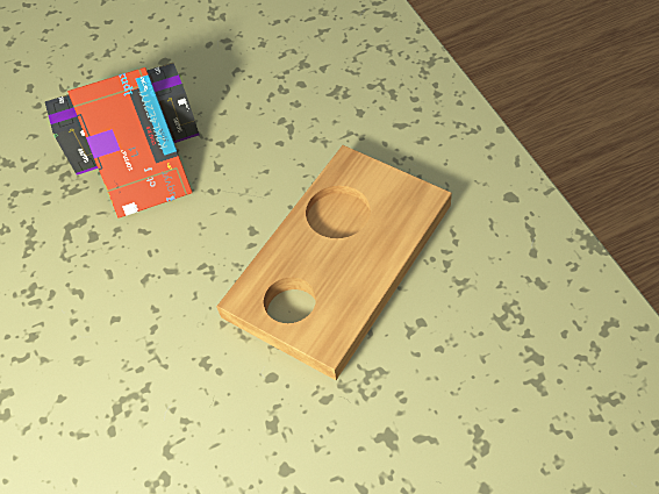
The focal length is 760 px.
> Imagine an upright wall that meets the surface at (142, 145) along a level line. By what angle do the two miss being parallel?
49 deg
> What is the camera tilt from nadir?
33 deg
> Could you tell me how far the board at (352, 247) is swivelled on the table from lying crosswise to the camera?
58 deg
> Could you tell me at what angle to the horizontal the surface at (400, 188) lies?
0 deg
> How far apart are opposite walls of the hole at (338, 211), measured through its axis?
4.4 cm
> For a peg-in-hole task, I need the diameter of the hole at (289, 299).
3.3 cm
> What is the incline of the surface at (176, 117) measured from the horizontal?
90 deg
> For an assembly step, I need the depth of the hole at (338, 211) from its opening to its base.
0.9 cm
